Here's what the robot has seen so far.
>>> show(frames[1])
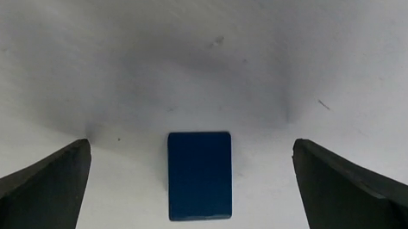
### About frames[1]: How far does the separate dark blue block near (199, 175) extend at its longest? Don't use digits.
forty-one millimetres

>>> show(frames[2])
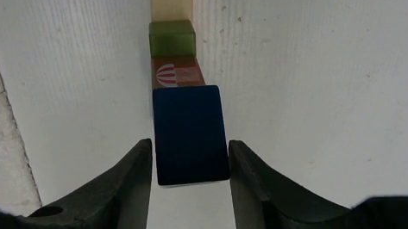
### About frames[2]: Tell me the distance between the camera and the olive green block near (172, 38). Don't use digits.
two hundred sixteen millimetres

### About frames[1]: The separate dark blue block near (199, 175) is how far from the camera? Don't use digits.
one hundred fifty-six millimetres

